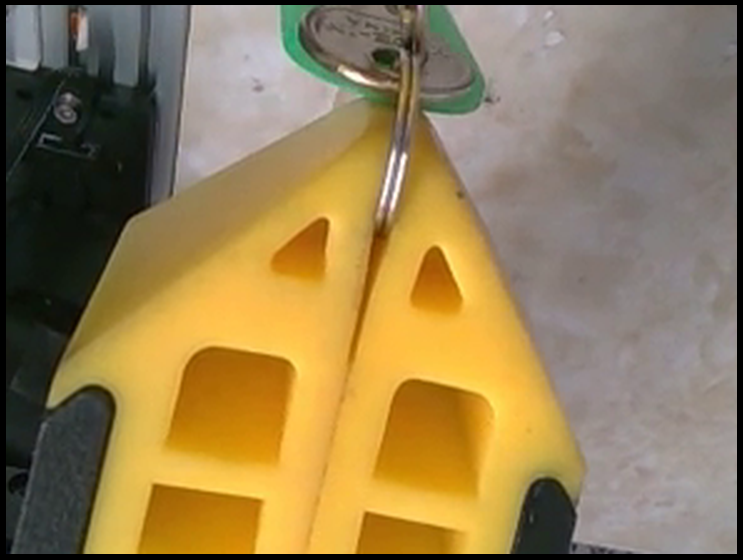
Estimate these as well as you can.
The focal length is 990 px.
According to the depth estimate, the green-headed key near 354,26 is 9 cm from the camera.
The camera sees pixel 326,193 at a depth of 9 cm.
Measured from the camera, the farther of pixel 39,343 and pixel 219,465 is pixel 39,343.
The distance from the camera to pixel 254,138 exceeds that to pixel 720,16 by 7 cm.
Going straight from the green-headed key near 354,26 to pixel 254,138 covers 36 cm.
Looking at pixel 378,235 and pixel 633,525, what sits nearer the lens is pixel 378,235.
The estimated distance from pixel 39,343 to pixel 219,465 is 34 cm.
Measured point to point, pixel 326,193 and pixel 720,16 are 33 cm apart.
